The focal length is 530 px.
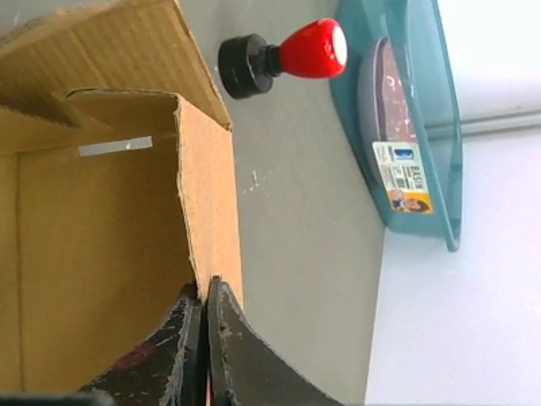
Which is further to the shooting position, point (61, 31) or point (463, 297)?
point (463, 297)

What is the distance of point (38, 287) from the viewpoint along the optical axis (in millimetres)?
191

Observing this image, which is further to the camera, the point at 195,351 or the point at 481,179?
the point at 481,179

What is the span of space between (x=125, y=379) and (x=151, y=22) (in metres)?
0.096

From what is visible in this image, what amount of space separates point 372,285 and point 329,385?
179 millimetres

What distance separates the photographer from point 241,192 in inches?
14.29

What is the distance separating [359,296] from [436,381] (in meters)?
0.141

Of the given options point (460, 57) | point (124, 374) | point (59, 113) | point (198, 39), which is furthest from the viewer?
point (460, 57)

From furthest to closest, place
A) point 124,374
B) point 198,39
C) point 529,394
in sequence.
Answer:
point 529,394, point 198,39, point 124,374

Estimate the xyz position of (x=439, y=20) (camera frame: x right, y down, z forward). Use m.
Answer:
(0.214, -0.233, 0.700)

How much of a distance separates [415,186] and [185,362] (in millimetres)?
552

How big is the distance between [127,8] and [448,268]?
25.64 inches

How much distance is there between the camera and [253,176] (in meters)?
0.382

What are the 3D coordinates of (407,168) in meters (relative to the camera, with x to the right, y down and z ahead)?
(0.147, -0.037, 0.589)

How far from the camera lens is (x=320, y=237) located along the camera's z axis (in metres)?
0.497

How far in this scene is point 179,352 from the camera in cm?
9.1

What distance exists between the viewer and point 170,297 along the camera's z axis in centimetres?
17.7

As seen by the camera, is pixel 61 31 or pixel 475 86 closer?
pixel 61 31

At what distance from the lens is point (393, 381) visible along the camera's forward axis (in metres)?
0.635

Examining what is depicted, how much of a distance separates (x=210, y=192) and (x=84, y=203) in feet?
0.222

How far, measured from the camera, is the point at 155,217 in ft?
0.593

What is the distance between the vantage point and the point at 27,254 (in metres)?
0.193

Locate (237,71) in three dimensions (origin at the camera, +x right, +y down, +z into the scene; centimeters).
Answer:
(-2.2, -8.5, 34.3)
